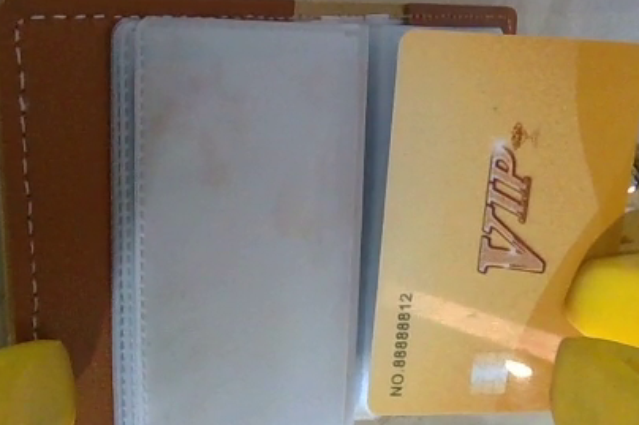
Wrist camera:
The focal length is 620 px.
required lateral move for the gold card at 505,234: Right.
